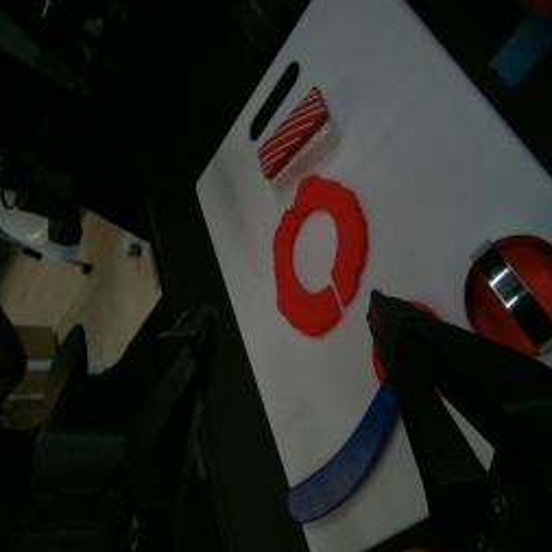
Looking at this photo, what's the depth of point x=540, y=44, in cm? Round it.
From the viewpoint of this photo, point x=540, y=44 is 24 cm away.

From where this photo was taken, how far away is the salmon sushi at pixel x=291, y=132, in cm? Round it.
The salmon sushi at pixel x=291, y=132 lies at roughly 34 cm from the camera.

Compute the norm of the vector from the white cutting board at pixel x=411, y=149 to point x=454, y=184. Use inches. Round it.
The Euclidean distance from the white cutting board at pixel x=411, y=149 to point x=454, y=184 measures 2 in.

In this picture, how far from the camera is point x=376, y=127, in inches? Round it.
Seen from the camera, point x=376, y=127 lies at a depth of 12 in.

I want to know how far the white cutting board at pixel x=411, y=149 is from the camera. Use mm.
Along the camera's viewing axis, the white cutting board at pixel x=411, y=149 is 288 mm out.

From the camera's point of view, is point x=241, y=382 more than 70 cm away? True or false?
false

